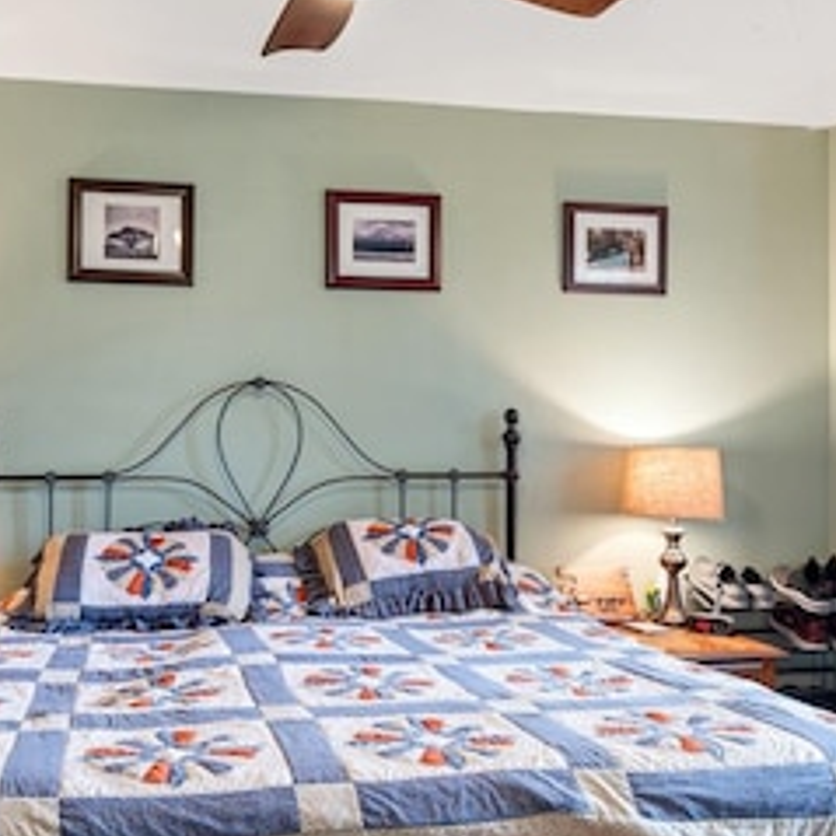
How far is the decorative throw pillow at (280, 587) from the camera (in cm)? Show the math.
Opposite edges: (280, 551), (280, 621)
True span ≈ 22.2 cm
Span in pixels = 621 - 551 = 70 px
Focal length ≈ 1020 px
Distance from the camera = focal length × true span / span in pixels = 1020 × 22.2 / 70 = 323.5 cm
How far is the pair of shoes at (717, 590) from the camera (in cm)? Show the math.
Opposite edges: (683, 589), (761, 589)
True span ≈ 29.0 cm
Span in pixels = 761 - 683 = 78 px
Distance from the camera = focal length × true span / span in pixels = 1020 × 29.0 / 78 = 379.2 cm
